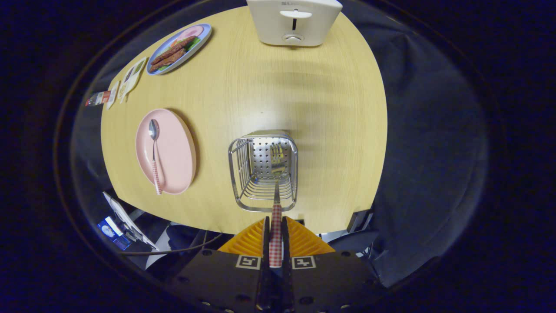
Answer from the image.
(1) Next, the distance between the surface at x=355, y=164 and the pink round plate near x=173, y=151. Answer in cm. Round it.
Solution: 39
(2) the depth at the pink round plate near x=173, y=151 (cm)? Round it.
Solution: 24
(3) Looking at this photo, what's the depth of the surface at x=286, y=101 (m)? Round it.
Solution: 0.22
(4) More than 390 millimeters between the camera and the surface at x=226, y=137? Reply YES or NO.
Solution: NO
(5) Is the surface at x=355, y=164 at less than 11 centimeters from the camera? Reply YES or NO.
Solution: NO
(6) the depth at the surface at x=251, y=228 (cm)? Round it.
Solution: 11
